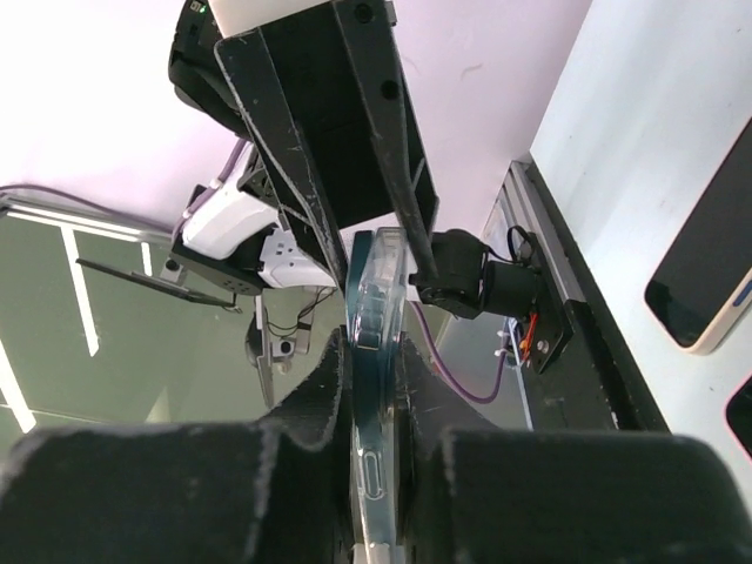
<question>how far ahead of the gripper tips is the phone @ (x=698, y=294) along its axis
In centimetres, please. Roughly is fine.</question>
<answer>9 cm</answer>
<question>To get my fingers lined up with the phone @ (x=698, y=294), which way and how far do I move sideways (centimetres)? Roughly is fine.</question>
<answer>20 cm right</answer>
